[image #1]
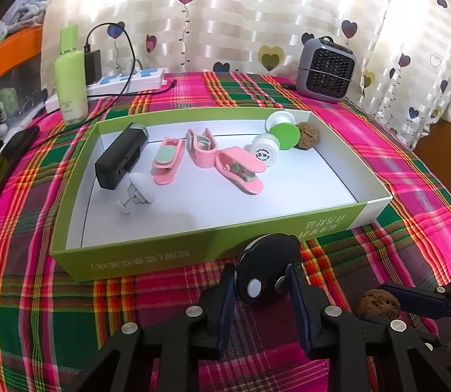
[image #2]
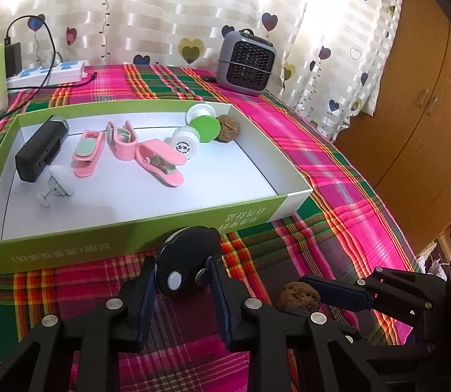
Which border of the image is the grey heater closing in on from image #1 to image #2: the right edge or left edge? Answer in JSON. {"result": "left edge"}
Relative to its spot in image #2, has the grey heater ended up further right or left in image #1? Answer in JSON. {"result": "right"}
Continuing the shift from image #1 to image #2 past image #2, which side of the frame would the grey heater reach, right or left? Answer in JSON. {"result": "left"}
